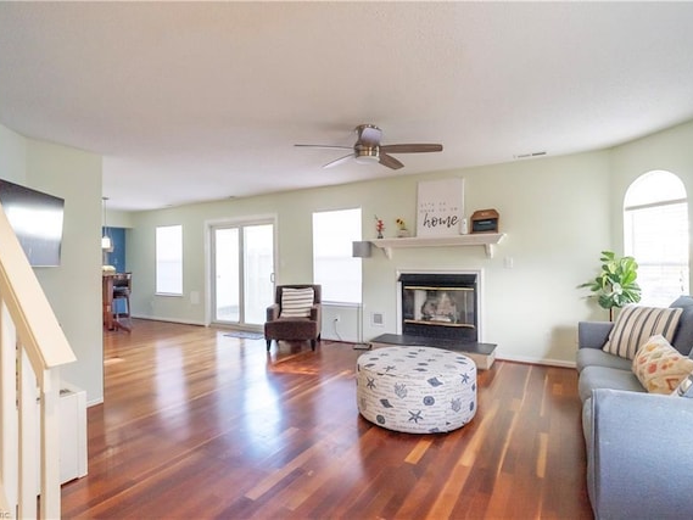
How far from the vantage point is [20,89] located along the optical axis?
2.37 meters

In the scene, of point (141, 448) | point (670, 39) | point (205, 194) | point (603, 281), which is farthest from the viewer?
point (205, 194)

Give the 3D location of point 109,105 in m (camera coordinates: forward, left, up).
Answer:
(2.64, 1.63, 1.07)

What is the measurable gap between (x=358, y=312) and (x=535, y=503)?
12.3ft

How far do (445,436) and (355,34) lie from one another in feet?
8.18

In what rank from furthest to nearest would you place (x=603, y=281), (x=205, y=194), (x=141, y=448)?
1. (x=205, y=194)
2. (x=603, y=281)
3. (x=141, y=448)

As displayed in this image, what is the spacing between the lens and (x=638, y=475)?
1475 millimetres

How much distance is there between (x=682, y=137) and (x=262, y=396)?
170 inches

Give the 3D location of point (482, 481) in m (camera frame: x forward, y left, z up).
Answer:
(2.02, -0.74, -1.20)

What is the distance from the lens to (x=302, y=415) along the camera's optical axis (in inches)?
114

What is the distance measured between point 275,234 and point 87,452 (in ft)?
14.2

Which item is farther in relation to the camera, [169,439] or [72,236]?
[72,236]

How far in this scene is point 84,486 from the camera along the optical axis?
6.79 feet

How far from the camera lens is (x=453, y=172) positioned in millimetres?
4717

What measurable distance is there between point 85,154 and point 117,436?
254cm

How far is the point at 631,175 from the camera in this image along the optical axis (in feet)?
12.0

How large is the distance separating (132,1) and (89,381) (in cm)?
308

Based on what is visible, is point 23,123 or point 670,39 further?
point 23,123

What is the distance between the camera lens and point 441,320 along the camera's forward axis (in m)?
4.83

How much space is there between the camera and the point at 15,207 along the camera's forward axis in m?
2.47

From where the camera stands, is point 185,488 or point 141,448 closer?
point 185,488

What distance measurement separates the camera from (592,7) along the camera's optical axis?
1652 millimetres

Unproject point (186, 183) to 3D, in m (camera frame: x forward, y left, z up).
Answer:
(5.26, 2.20, 1.06)
